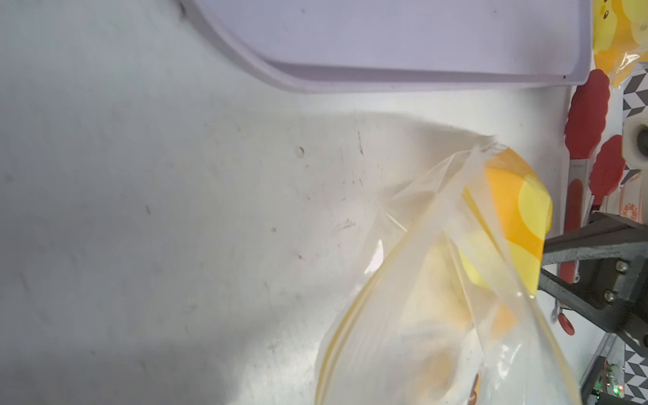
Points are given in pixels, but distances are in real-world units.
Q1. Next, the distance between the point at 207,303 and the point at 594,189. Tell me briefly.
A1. Around 0.32 metres, point to point.

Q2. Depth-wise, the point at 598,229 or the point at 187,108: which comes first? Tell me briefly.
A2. Looks like the point at 187,108.

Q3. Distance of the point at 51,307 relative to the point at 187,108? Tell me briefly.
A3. About 0.06 metres, straight-line.

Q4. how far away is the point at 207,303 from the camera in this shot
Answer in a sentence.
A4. I'd estimate 0.11 metres.

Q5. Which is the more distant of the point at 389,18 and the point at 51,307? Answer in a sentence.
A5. That would be the point at 389,18.

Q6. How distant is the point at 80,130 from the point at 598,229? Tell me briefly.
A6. Around 0.26 metres, point to point.

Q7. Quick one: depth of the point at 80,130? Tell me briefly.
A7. Estimated at 0.09 metres.

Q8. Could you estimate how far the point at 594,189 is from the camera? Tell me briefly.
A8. Close to 0.25 metres.

